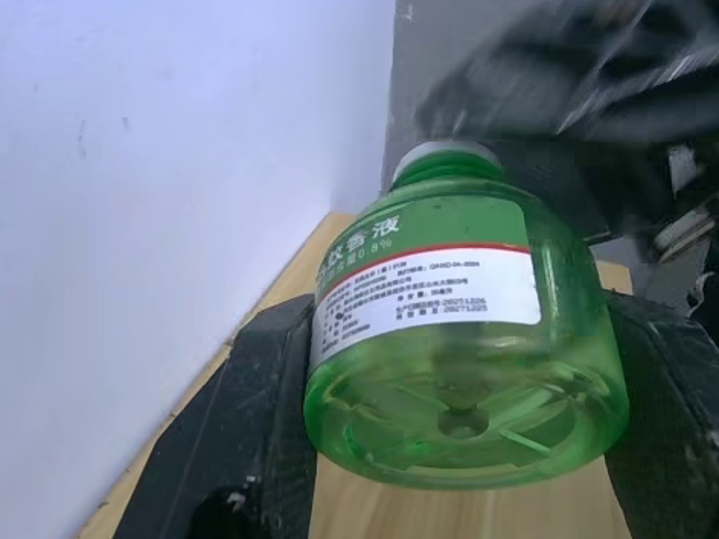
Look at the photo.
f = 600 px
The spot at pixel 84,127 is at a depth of 25.1 cm.
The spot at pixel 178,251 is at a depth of 34.3 cm.
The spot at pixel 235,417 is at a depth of 6.6 cm.
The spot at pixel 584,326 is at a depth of 6.8 cm.
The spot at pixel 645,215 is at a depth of 10.9 cm.
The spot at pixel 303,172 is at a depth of 51.3 cm.
